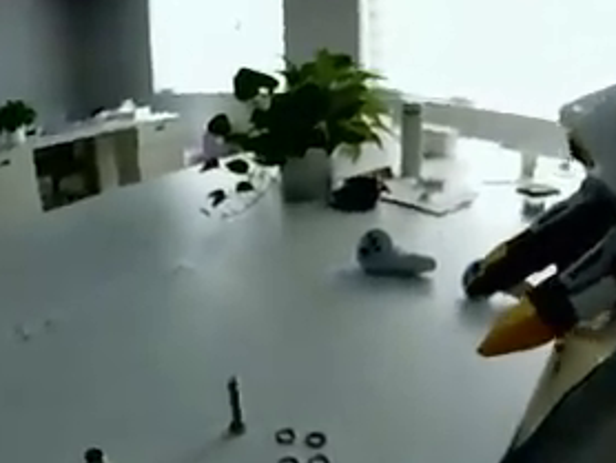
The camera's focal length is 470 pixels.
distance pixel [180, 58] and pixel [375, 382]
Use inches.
163.6 inches.
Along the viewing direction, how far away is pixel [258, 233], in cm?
89.6 centimetres.
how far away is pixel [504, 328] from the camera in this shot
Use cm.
25.4 centimetres.
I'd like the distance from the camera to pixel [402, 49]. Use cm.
263.9 centimetres.
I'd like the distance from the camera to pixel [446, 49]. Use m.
2.487 metres.
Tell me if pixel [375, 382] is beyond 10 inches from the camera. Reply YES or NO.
YES.
